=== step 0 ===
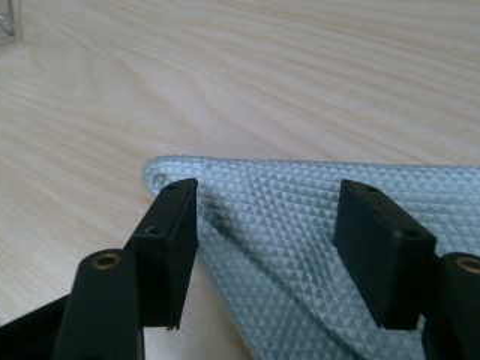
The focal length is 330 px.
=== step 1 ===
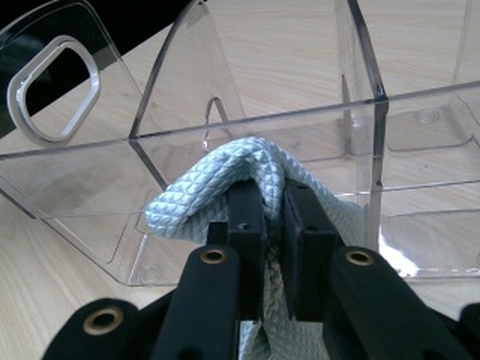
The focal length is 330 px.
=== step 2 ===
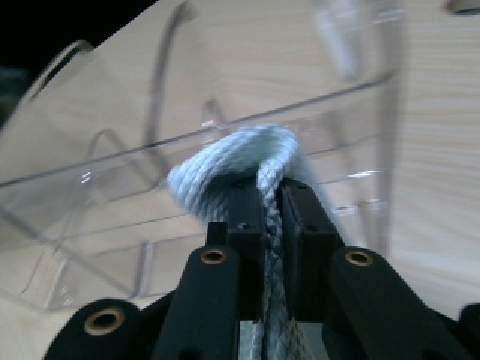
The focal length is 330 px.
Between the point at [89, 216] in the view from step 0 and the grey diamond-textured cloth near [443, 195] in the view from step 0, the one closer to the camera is the grey diamond-textured cloth near [443, 195] in the view from step 0.
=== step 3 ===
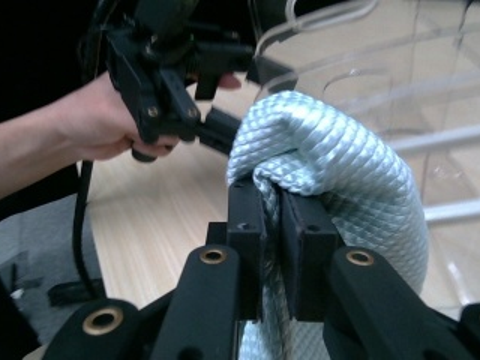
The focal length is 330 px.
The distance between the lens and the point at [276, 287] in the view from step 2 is 9 cm.
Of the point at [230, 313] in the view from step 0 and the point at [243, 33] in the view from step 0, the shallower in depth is the point at [230, 313] in the view from step 0.
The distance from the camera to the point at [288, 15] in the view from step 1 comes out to 45 cm.
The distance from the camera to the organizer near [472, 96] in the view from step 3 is 32 cm.
